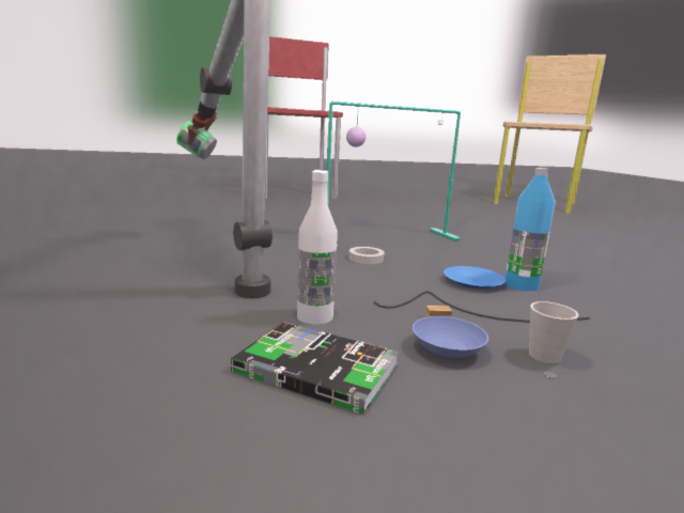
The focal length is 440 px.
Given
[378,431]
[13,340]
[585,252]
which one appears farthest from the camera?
[585,252]

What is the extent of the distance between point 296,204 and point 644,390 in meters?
1.713

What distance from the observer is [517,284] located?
3.758 feet

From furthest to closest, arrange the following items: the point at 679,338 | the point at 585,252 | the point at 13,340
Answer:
1. the point at 585,252
2. the point at 679,338
3. the point at 13,340

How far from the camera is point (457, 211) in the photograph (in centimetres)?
225.9

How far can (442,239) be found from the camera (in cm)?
163.8

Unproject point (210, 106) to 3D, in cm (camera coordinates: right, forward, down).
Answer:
(-36.7, 122.1, -41.7)

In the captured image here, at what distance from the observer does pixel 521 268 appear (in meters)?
1.132

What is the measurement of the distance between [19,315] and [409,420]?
2.528 feet

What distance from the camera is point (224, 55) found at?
3.414 ft

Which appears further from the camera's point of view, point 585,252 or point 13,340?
point 585,252

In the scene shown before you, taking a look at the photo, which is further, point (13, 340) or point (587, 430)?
point (13, 340)

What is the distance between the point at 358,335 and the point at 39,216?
1464 mm

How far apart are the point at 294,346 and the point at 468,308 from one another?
0.459 m

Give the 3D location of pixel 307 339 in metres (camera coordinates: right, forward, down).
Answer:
(-0.061, 0.773, 0.146)

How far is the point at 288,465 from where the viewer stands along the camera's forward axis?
0.517 m

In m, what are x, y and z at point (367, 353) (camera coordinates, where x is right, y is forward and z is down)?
(0.042, 0.736, 0.162)

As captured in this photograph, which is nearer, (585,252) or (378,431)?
(378,431)

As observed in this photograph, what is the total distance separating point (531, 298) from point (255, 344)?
2.328 feet

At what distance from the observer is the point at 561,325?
751 millimetres

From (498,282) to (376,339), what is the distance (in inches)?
18.83

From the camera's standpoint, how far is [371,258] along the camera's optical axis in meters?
1.294

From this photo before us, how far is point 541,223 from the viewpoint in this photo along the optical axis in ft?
3.580
